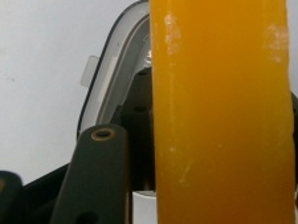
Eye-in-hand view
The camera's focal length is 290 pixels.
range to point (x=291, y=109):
0.072 metres
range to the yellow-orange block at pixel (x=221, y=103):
0.070 metres
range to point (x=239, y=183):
0.070 metres
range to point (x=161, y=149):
0.075 metres
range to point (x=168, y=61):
0.072 metres
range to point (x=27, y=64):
0.277 metres
